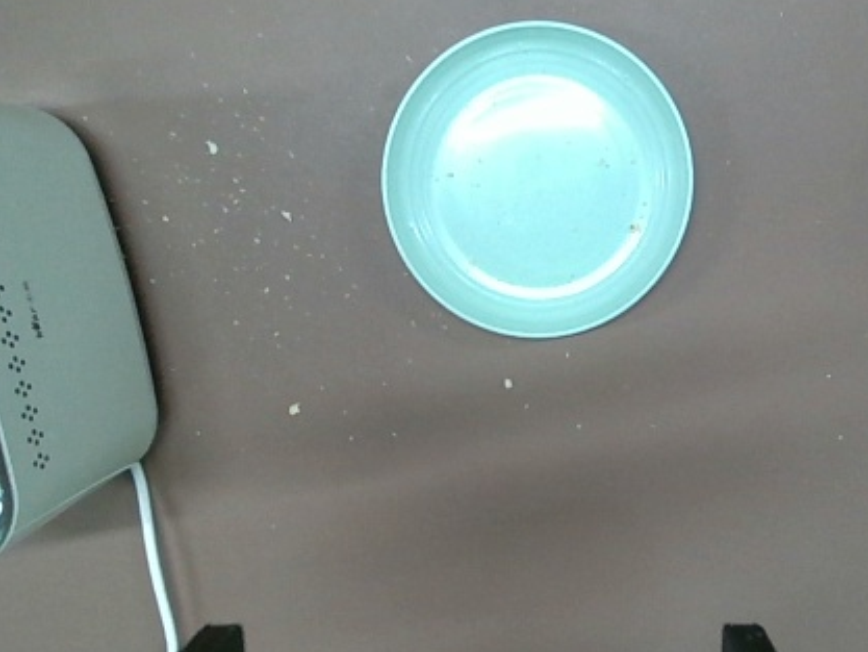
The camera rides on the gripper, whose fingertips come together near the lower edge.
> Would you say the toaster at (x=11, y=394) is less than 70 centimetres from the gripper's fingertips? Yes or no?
yes
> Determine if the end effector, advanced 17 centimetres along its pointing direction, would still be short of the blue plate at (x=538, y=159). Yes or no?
yes
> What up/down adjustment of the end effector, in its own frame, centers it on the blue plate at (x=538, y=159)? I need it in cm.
Looking through the wrist camera, the vertical separation between the gripper's forward line and the blue plate at (x=538, y=159) is 14.5 centimetres up.
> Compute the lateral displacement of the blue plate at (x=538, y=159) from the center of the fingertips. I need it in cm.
The sideways correction needed to align the end effector with the blue plate at (x=538, y=159) is 1.0 centimetres to the right.
